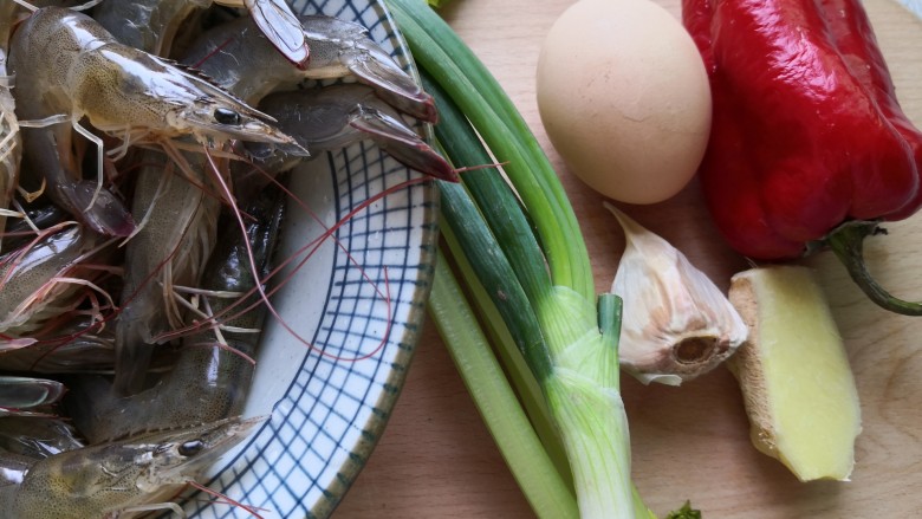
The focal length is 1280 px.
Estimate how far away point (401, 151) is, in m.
0.30
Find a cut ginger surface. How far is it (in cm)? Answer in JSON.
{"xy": [794, 372], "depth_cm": 35.7}
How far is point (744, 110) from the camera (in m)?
0.36
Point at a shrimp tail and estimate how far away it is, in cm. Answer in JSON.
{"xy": [403, 144], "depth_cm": 29.9}
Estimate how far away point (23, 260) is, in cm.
31.3
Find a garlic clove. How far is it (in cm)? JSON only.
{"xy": [669, 310], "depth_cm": 35.1}
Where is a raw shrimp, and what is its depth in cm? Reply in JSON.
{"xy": [111, 106], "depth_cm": 30.2}
